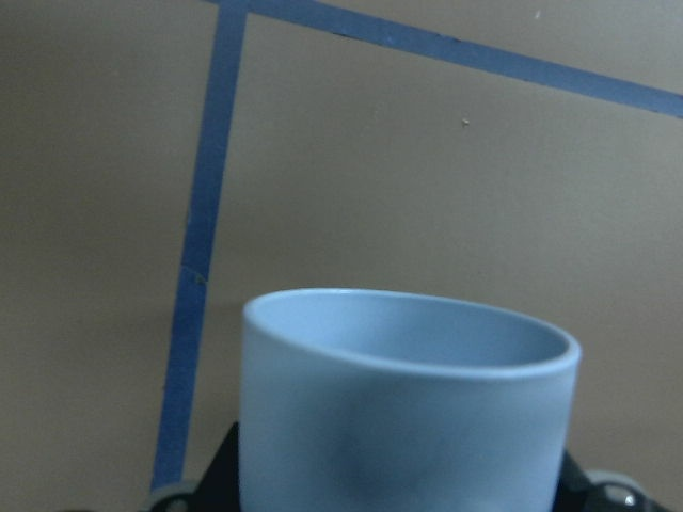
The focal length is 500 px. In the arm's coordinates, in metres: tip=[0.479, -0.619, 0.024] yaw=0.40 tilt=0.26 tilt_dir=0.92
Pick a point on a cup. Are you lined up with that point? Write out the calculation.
Cup: at (387, 400)
Where the gripper would land: (360, 413)
Offset right in the picture ≈ -0.018 m (as if seen from straight overhead; perspective puts the point's pixel right of the landing spot)
Offset up in the picture ≈ 0.029 m
Picture right, in the arm's axes = (cos(yaw), sin(yaw)) = (cos(0.40), sin(0.40)) = (0.921, 0.389)
Picture up, in the arm's axes = (-sin(yaw), cos(yaw)) = (-0.389, 0.921)
Move = offset right · picture right + offset up · picture up = -0.018 · (0.921, 0.389) + 0.029 · (-0.389, 0.921) = (-0.028, 0.020) m
New position = tip + move = (0.479, -0.619) + (-0.028, 0.020) = (0.451, -0.599) m
Length of the move = √((-0.028)² + 0.020²) = 0.034 m
Lined up (within 0.02 m)? 0.034 ≥ 0.02, so no
